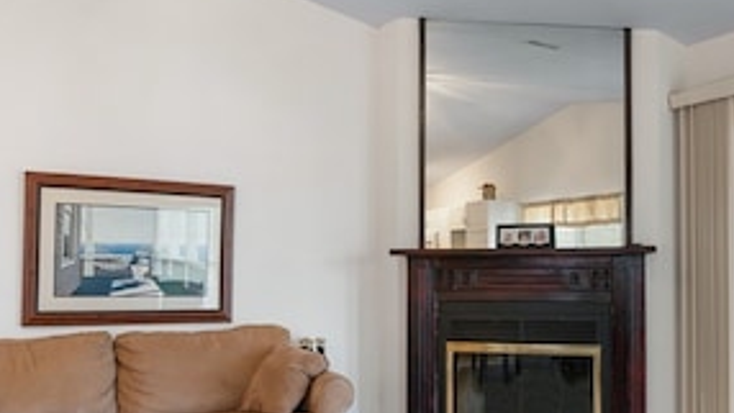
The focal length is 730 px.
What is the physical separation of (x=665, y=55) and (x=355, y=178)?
1.89m

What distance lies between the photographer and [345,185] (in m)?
4.49

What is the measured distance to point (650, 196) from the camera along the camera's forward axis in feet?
13.0

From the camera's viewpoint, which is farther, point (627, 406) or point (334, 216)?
point (334, 216)

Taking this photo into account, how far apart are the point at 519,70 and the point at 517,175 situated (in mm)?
601

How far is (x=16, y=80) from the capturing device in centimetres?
376

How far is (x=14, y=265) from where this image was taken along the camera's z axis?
12.0ft

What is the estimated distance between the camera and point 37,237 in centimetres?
369

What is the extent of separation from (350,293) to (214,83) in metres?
1.42

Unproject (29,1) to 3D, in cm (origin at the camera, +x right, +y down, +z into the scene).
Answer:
(-165, -98, 384)

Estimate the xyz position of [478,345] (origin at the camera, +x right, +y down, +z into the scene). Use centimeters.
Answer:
(64, 80, 409)

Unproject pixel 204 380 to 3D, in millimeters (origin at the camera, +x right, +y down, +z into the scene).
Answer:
(-809, 878, 3607)

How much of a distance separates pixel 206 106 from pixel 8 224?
46.9 inches

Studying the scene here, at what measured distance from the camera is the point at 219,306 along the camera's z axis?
160 inches

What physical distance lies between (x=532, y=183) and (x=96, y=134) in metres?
2.34

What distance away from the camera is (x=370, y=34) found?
15.3 feet

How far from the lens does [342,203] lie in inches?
176

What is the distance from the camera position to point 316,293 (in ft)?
14.2

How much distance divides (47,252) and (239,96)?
1344 millimetres
